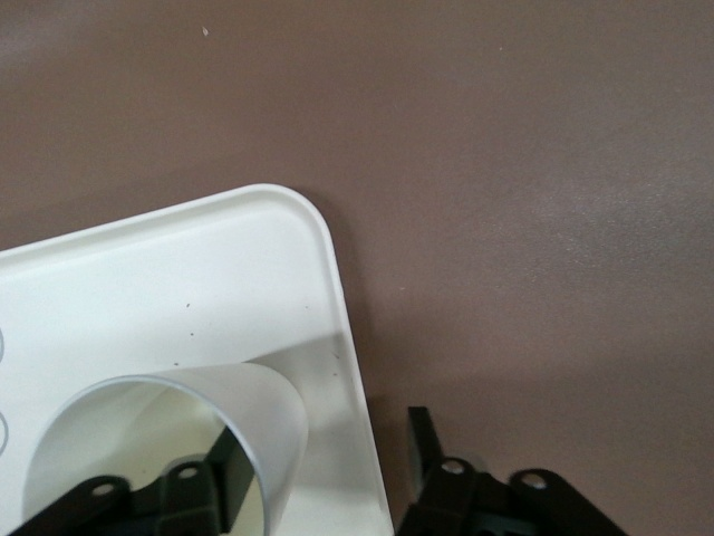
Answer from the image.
Q1. Please say whether the tray @ [200, 279] lies to the right of the robot's hand. Answer yes or no.
A1. no

Q2. What advance is still needed to bring the fingertips level with the tray @ [200, 279] in inches?
A2. ~2.0 inches

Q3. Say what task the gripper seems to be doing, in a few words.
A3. Picking up or placing a cup

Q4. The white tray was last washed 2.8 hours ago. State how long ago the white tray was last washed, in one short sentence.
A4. The white tray was last washed 2.8 hours ago.

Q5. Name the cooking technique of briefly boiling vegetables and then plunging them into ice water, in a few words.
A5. Blanching

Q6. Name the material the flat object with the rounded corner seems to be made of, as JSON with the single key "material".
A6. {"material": "plastic"}

Q7. According to the camera on the gripper, do we move up or down to point at the tray @ [200, 279]?
A7. up

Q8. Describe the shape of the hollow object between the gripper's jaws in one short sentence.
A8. It is a round, open-ended cylinder, like a cup.

